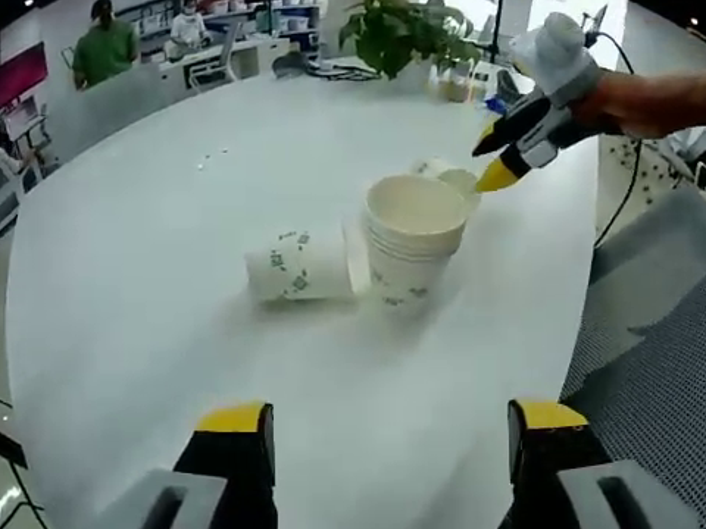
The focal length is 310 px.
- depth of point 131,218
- about 379 mm
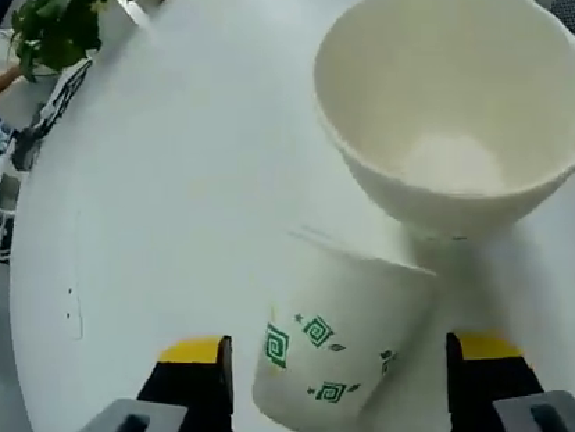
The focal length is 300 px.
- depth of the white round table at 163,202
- about 252 mm
